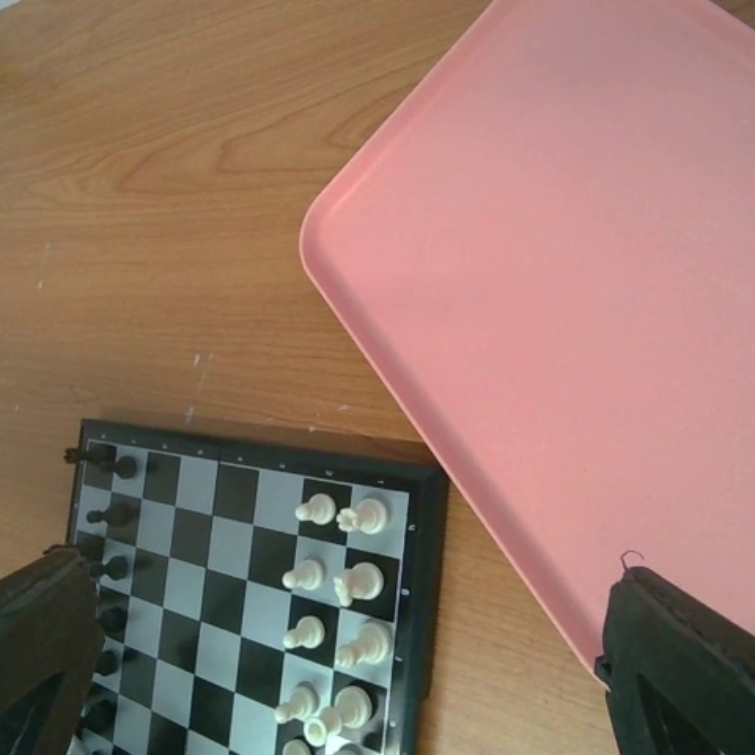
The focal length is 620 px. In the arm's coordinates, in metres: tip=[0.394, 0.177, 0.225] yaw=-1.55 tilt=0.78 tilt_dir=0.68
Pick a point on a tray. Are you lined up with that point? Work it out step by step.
Tray: at (579, 252)
Where the gripper would land, going straight down: (605, 513)
Offset right in the picture ≈ -0.005 m
Offset up in the picture ≈ 0.120 m
Picture right, in the arm's axes = (cos(yaw), sin(yaw)) = (cos(-1.55), sin(-1.55)) = (0.021, -1.000)
Picture up, in the arm's axes = (-sin(yaw), cos(yaw)) = (1.000, 0.021)
Move = offset right · picture right + offset up · picture up = -0.005 · (0.021, -1.000) + 0.120 · (1.000, 0.021) = (0.120, 0.008) m
New position = tip + move = (0.394, 0.177) + (0.120, 0.008) = (0.514, 0.185) m
Length of the move = √(0.120² + 0.008²) = 0.120 m
Lined up (within 0.02 m)? 0.120 ≥ 0.02, so no
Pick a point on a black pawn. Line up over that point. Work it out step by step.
Black pawn: at (112, 667)
Where the gripper would land, going straight down: (605, 513)
Offset right in the picture ≈ -0.305 m
Offset up in the picture ≈ -0.113 m
Picture right, in the arm's axes = (cos(yaw), sin(yaw)) = (cos(-1.55), sin(-1.55)) = (0.021, -1.000)
Picture up, in the arm's axes = (-sin(yaw), cos(yaw)) = (1.000, 0.021)
Move = offset right · picture right + offset up · picture up = -0.305 · (0.021, -1.000) + (-0.113) · (1.000, 0.021) = (-0.119, 0.303) m
New position = tip + move = (0.394, 0.177) + (-0.119, 0.303) = (0.275, 0.480) m
Length of the move = √((-0.119)² + 0.303²) = 0.326 m
Lined up before the move (within 0.02 m)? 0.326 ≥ 0.02, so no
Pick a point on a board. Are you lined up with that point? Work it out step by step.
Board: at (209, 543)
Where the gripper would land, going straight down: (605, 513)
Offset right in the picture ≈ -0.222 m
Offset up in the picture ≈ -0.026 m
Picture right, in the arm's axes = (cos(yaw), sin(yaw)) = (cos(-1.55), sin(-1.55)) = (0.021, -1.000)
Picture up, in the arm's axes = (-sin(yaw), cos(yaw)) = (1.000, 0.021)
Move = offset right · picture right + offset up · picture up = -0.222 · (0.021, -1.000) + (-0.026) · (1.000, 0.021) = (-0.031, 0.221) m
New position = tip + move = (0.394, 0.177) + (-0.031, 0.221) = (0.363, 0.398) m
Length of the move = √((-0.031)² + 0.221²) = 0.223 m
Lined up (within 0.02 m)? 0.223 ≥ 0.02, so no
